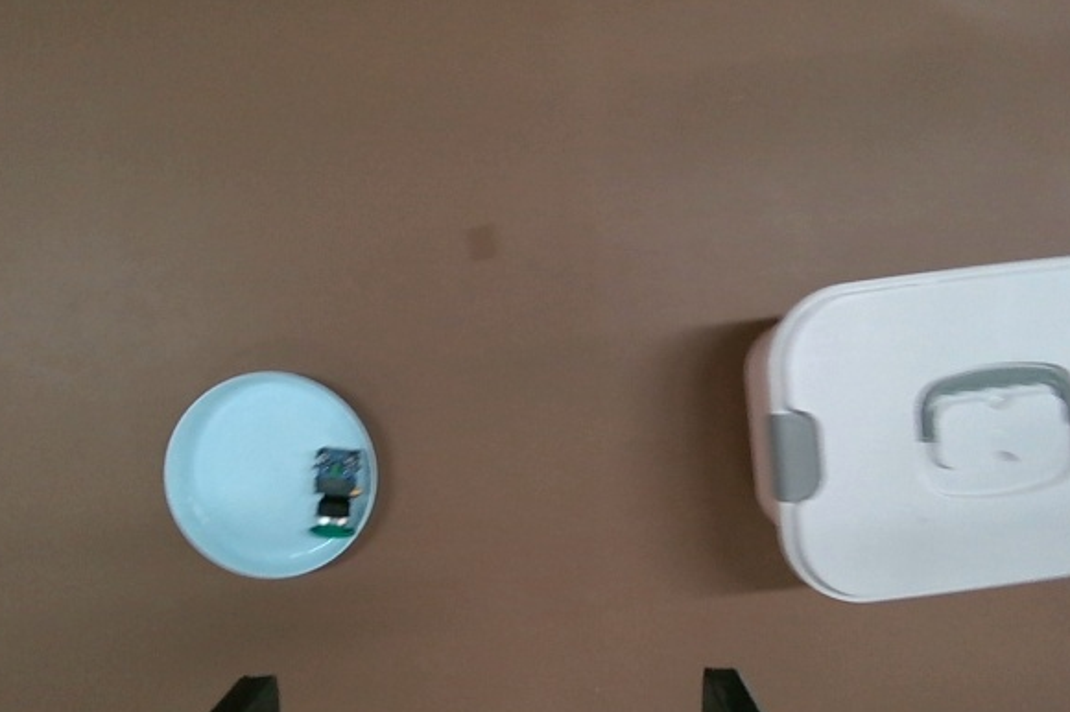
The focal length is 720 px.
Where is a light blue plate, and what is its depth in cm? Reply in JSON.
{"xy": [242, 497], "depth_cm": 65.2}
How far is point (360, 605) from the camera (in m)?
0.668
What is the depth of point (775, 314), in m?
0.662
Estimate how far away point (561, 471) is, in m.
0.666
